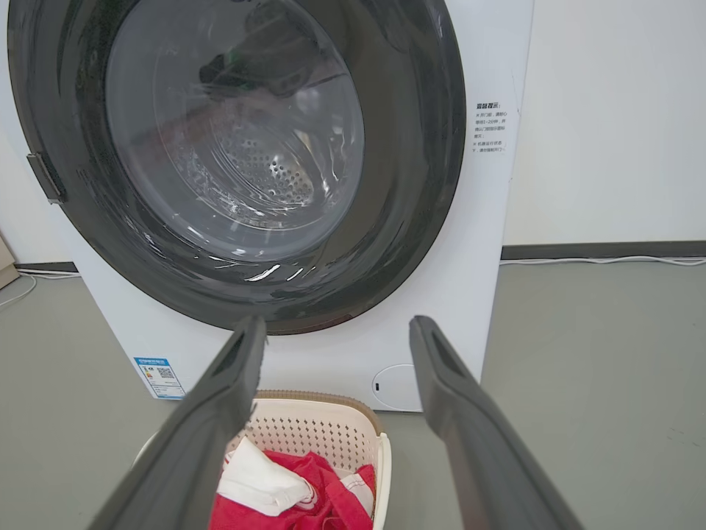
measured depth of the basket at pixel (317, 428) (centimeters) = 51.9
the surface at (412, 144) distance to camera (centimeters) = 34.2
Euclidean the surface at (80, 185)–the surface at (79, 298) (centimeters) = 78.1
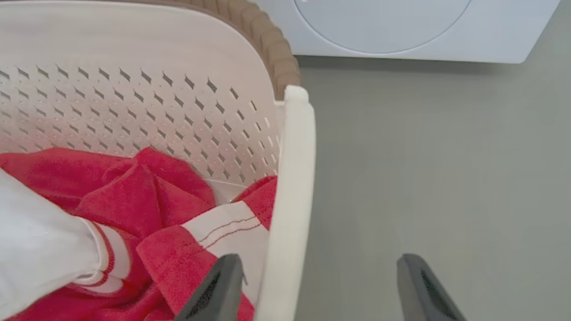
measured depth of the surface at (429, 96) (centimeters) = 30.0
the surface at (419, 108) distance to camera (centimeters) = 29.7
Euclidean the surface at (429, 96)–the surface at (419, 108) (centimeters) = 1.3
